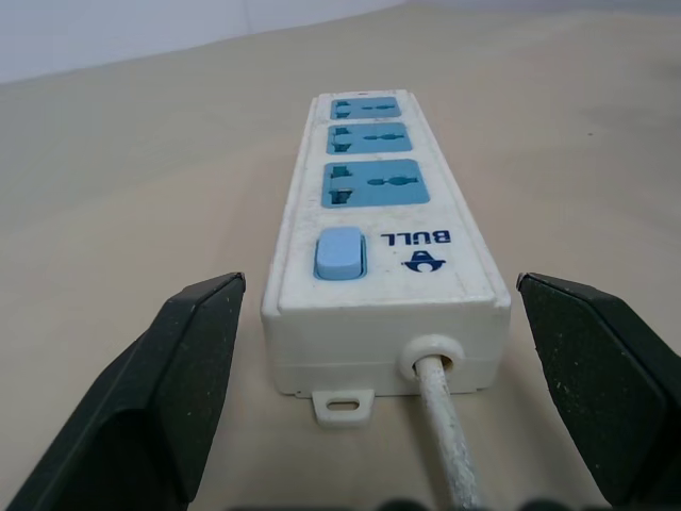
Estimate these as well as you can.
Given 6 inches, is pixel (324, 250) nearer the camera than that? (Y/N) Y
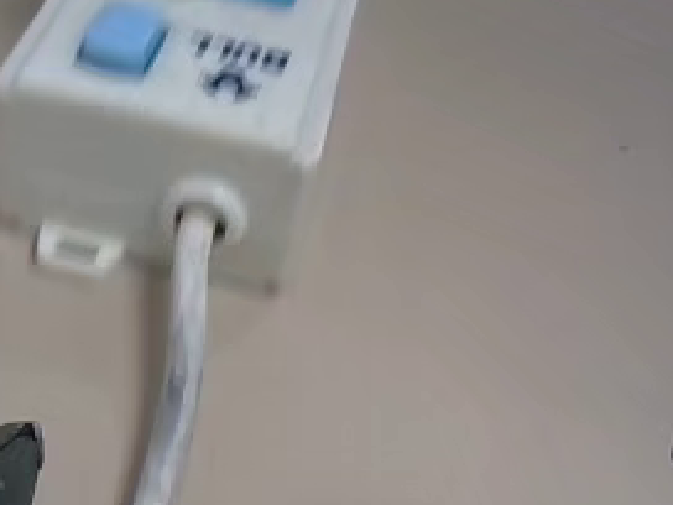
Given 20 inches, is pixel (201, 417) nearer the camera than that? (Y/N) Y
